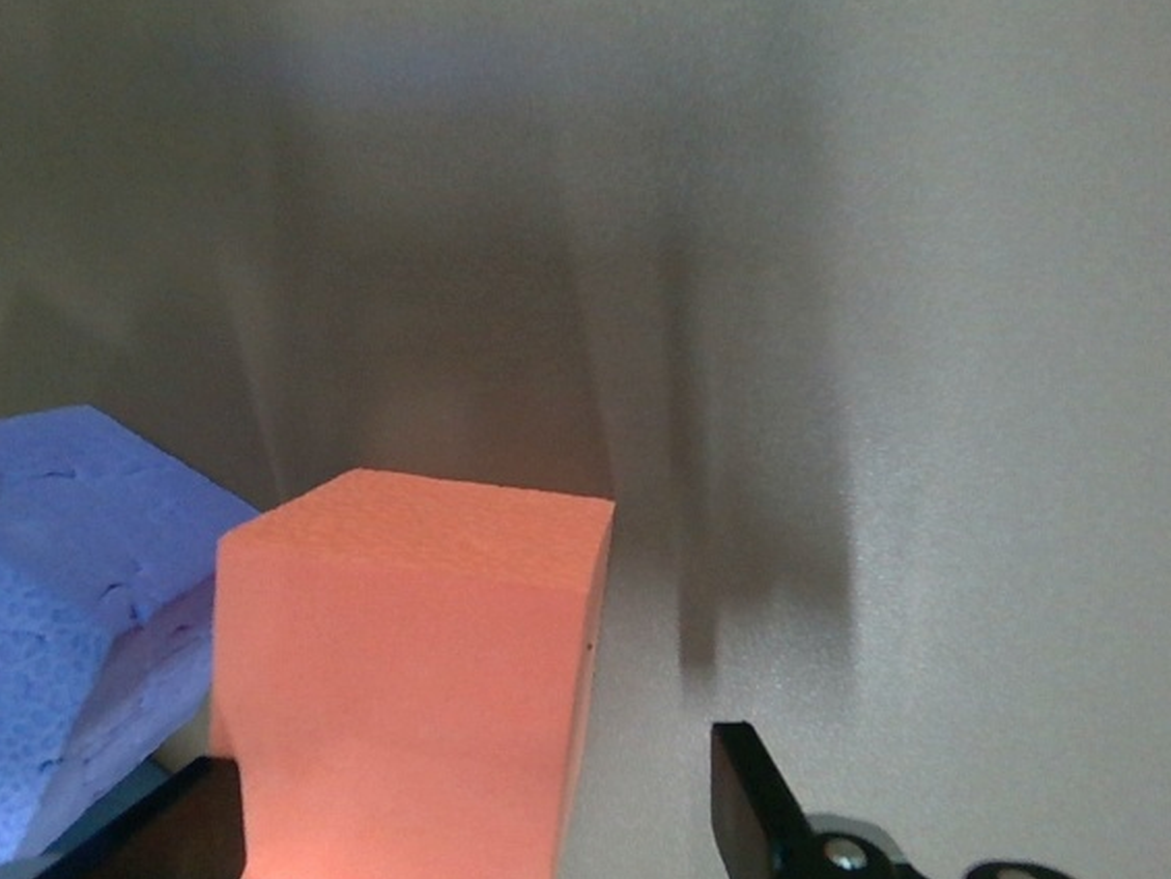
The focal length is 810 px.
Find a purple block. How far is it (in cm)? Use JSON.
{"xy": [7, 606], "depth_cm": 12.6}
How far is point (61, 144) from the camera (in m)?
0.178
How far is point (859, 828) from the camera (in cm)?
16.7
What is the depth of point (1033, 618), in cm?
15.8
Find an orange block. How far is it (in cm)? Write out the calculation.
Location: (411, 699)
Edges: (214, 670), (579, 723)
Size in the image = √((579 - 214)² + (723 - 670)²) = 369 px
Actual size ≈ 5.8 cm
Distance = focal length · actual size / size in the image = 810 · 5.8 / 369 = 12.7 cm
